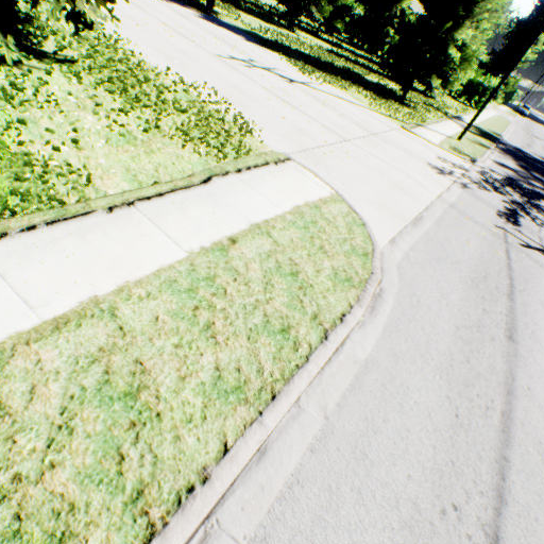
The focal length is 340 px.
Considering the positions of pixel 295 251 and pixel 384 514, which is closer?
pixel 384 514

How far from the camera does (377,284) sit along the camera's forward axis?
5550mm

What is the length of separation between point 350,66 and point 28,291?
25.5 m

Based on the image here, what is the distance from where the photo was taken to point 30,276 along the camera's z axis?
3.24 meters

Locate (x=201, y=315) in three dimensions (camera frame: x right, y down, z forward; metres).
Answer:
(-0.77, 0.47, 3.66)

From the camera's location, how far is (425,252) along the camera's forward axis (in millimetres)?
7075

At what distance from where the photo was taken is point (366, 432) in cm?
349

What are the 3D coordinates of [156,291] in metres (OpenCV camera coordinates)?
(-1.25, 0.22, 3.66)

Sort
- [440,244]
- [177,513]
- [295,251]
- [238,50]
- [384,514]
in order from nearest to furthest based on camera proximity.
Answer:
[177,513], [384,514], [295,251], [440,244], [238,50]

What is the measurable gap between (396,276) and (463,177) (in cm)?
926

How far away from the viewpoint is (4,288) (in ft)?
10.0

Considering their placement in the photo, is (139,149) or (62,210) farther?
(139,149)

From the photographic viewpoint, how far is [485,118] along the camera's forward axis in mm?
32492

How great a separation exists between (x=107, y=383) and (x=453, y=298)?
5724 millimetres

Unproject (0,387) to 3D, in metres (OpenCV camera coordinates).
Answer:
(-2.02, 0.86, 2.48)

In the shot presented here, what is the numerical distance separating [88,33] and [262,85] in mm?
5292

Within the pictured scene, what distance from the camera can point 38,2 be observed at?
5.69m

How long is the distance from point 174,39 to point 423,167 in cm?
949

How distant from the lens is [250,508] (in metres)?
2.61

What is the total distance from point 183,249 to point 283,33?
2395 cm

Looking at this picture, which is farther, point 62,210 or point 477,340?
point 477,340

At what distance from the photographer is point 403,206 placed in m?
8.43

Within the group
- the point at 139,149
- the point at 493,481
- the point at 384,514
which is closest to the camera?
the point at 384,514
